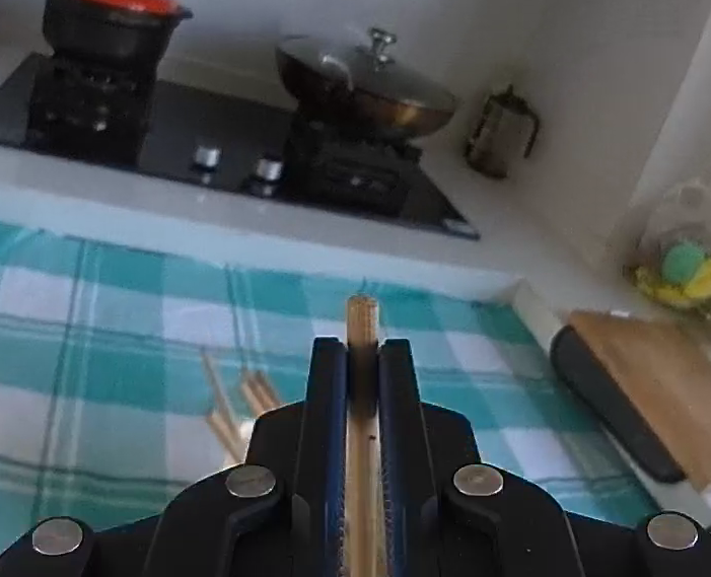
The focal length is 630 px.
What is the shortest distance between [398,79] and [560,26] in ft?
1.658

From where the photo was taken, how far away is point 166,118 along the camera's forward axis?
0.939 meters

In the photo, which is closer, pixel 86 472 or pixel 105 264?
pixel 86 472

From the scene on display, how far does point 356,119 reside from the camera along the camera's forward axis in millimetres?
905

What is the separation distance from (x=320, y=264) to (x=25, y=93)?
0.516 m

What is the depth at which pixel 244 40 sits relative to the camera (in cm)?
115.3

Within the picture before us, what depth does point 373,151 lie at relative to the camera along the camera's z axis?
3.233 feet

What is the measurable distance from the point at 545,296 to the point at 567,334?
0.301 feet

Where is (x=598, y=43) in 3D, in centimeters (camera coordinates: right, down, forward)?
(47.6, -46.3, 108.3)

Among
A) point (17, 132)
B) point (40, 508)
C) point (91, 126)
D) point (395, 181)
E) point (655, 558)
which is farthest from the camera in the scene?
point (395, 181)

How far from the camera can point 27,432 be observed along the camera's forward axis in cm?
43.9

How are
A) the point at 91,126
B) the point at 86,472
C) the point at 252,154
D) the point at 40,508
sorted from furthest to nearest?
the point at 252,154
the point at 91,126
the point at 86,472
the point at 40,508

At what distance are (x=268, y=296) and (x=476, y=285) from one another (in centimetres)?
30.9

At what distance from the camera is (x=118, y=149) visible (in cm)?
78.3

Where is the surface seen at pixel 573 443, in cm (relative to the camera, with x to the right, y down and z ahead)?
(24.9, 18.5, 68.0)

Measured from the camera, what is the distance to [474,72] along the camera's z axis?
1.313 meters

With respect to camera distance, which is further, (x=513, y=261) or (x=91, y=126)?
(x=513, y=261)

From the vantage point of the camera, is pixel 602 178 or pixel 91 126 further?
pixel 602 178

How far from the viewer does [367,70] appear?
0.916 metres

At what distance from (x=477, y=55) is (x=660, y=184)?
52.4 centimetres

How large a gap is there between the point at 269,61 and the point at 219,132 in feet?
1.009

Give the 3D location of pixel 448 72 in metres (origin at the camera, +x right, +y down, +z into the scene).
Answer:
(0.205, -0.468, 1.300)

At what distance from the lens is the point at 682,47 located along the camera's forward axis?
35.00 inches
